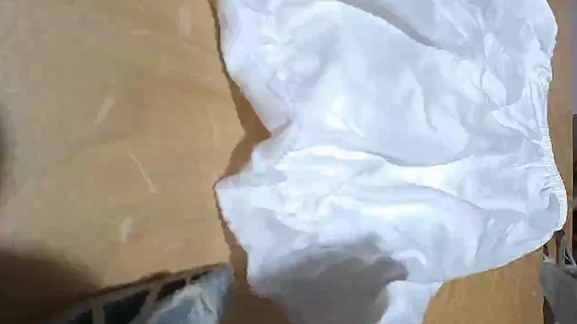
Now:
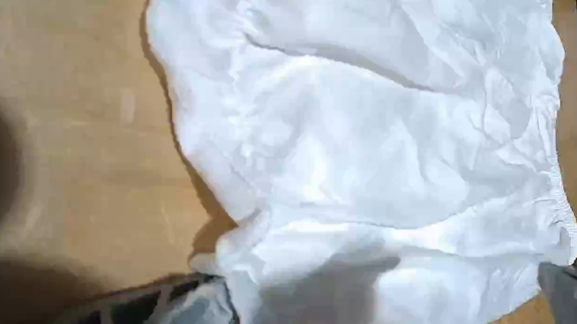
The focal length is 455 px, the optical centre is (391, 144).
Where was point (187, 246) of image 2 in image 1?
[229, 153]
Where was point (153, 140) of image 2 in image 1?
[204, 55]
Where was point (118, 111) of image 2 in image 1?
[176, 27]
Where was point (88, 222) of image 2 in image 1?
[150, 119]
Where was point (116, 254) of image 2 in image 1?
[171, 150]
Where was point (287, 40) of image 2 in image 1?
out of view
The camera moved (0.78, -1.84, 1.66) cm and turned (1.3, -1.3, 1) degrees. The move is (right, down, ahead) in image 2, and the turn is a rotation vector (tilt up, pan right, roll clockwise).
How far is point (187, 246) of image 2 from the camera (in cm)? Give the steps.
Match in image 1: (229, 153)
Lens distortion: small
Corrected for the turn = (229, 153) rotated by (-1.3, 1.3, -1) degrees = (241, 166)
Disparity in y = 166 - 246 = -80 px
Pixels from centre = 166 - 144 = 22 px
Depth = (focal length * move down - pixels from centre * move ahead) / disparity = (455 * (-1.84) - 22 * 1.66) / (-80) = (-837.2 - 36.52) / (-80) = -873.72 / (-80) = 10.9 cm
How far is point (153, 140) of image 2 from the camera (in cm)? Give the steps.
Match in image 1: (204, 55)
Lens distortion: too large to triangulate
Estimated depth ~ 10.0 cm
